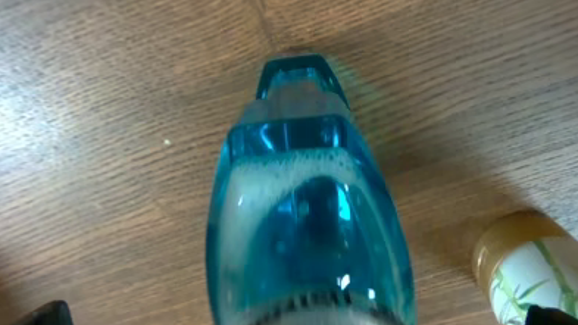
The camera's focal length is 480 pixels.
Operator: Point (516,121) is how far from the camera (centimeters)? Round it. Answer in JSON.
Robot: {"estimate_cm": 21}
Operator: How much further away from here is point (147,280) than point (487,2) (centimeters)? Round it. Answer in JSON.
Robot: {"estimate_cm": 5}
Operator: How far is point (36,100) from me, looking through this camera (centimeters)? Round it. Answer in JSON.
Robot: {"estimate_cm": 21}
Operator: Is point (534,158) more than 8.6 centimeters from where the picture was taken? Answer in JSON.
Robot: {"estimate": true}
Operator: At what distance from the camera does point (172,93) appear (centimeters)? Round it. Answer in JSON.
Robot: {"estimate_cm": 21}
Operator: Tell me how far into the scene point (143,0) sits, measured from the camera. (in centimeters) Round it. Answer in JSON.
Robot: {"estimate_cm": 20}
